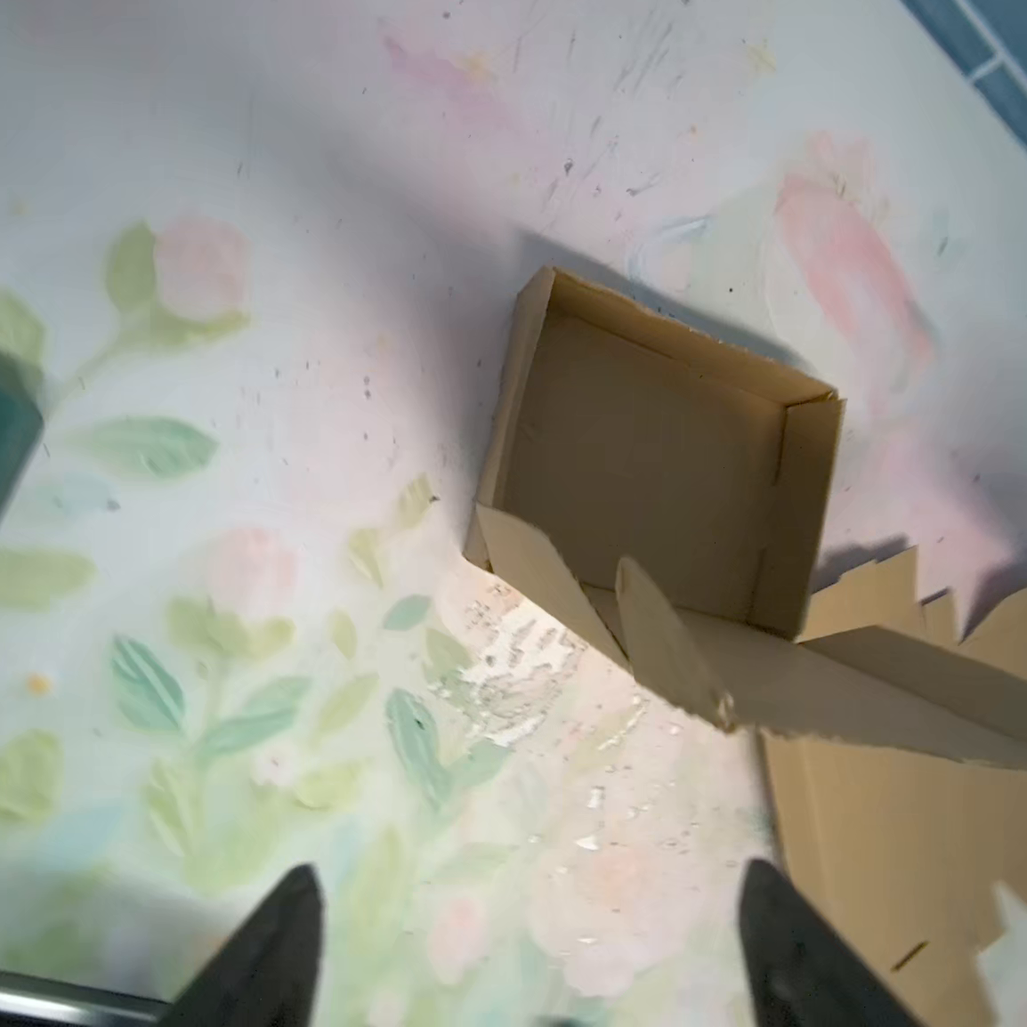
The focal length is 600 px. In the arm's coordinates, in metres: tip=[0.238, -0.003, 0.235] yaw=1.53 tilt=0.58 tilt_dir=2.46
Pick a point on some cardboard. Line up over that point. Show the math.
Cardboard: at (664, 446)
Spot straight below the gripper: (354, 643)
Gap right in the picture ~ 0.183 m
Gap up in the picture ~ 0.102 m
Picture right, in the arm's axes = (cos(yaw), sin(yaw)) = (cos(1.53), sin(1.53)) = (0.041, 0.999)
Picture up, in the arm's axes = (-sin(yaw), cos(yaw)) = (-0.999, 0.041)
Move = gap right * picture right + gap up * picture up = 0.183 * (0.041, 0.999) + 0.102 * (-0.999, 0.041) = (-0.094, 0.187) m
Goal = tip + move = (0.238, -0.003) + (-0.094, 0.187) = (0.144, 0.184) m
Distance to move = sqrt((-0.094)**2 + 0.187**2) = 0.209 m
Lined up before moving (within 0.02 m)? 0.209 >= 0.02, so no
